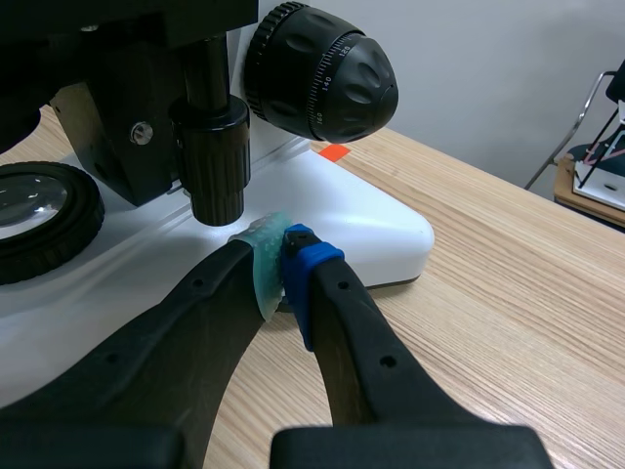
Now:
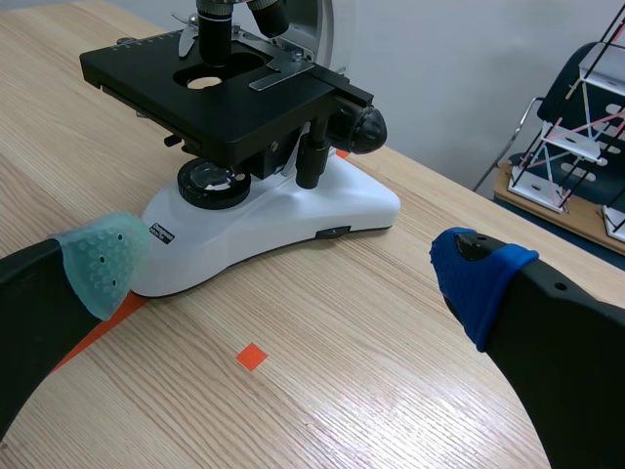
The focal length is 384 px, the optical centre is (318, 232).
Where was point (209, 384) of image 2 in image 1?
out of view
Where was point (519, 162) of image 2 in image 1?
[584, 156]
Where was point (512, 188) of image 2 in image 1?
[578, 189]
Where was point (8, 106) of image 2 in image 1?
out of view
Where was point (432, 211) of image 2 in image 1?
[490, 241]
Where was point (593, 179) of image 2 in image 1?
out of view
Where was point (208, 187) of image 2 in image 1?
out of view
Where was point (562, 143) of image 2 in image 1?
out of view
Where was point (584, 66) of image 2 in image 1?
out of view
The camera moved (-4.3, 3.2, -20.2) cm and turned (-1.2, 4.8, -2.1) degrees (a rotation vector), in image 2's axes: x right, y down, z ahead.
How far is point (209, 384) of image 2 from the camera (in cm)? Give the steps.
Match in image 1: out of view, so can't triangulate
Depth ≈ 30.0 cm
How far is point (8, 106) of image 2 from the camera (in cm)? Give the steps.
Match in image 1: out of view, so can't triangulate
Depth ≈ 48.8 cm
